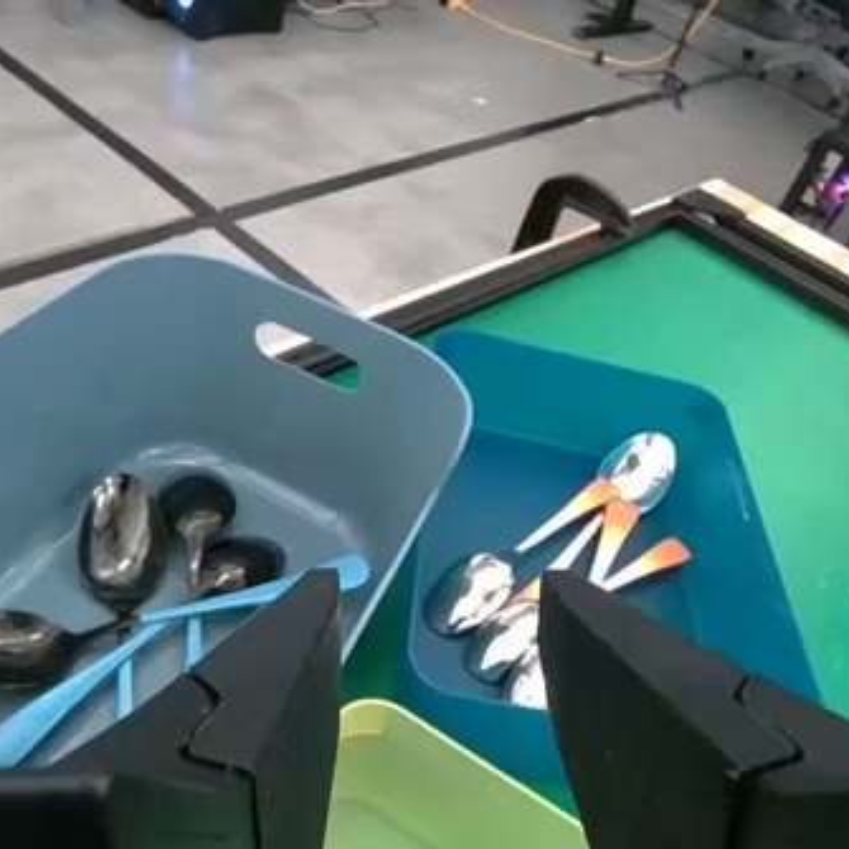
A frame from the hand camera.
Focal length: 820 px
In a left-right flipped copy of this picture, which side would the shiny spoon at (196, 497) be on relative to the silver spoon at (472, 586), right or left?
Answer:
Right.
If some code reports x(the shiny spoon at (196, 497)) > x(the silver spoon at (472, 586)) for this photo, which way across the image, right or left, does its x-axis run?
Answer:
Left.
